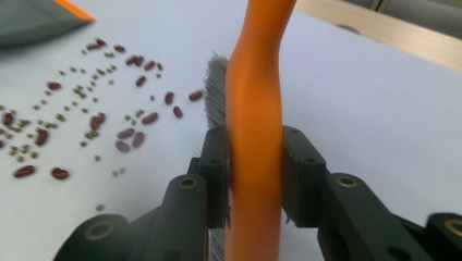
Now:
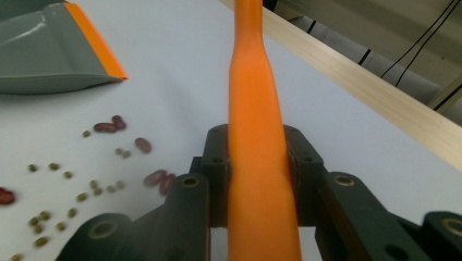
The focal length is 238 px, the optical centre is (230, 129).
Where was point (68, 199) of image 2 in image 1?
[88, 80]
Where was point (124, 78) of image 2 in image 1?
[92, 20]
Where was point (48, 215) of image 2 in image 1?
[81, 87]
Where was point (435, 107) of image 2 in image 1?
[375, 8]
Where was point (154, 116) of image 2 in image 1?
[121, 35]
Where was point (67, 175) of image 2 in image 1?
[82, 70]
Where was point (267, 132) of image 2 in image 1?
moved
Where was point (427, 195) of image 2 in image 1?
[290, 32]
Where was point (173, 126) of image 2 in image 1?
[135, 36]
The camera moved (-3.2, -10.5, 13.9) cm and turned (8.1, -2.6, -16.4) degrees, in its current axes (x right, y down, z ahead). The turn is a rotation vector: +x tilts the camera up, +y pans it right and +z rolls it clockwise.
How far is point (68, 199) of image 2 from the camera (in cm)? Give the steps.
Same point in image 1: (88, 80)
Lens distortion: small
Without the rotation = (88, 80) rotated by (-8.1, 2.6, 16.4) degrees = (120, 80)
Shift in y = 80 - 199 = -119 px
Pixels from centre = 80 - 129 = -49 px
Depth = (focal length · move down - pixels from centre · move ahead) / shift = (238 · (-10.5) - (-49) · 13.9) / (-119) = (-2499 - (-681.1)) / (-119) = -1817.9 / (-119) = 15.3 cm
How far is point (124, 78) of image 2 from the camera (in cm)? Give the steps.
Same point in image 1: (92, 20)
Lens distortion: small
Without the rotation = (92, 20) rotated by (-8.1, 2.6, 16.4) degrees = (142, 30)
Shift in y = 30 - 78 = -48 px
Pixels from centre = 30 - 129 = -99 px
Depth = (focal length · move down - pixels from centre · move ahead) / shift = (238 · (-10.5) - (-99) · 13.9) / (-48) = (-2499 - (-1376.1)) / (-48) = -1122.9 / (-48) = 23.4 cm
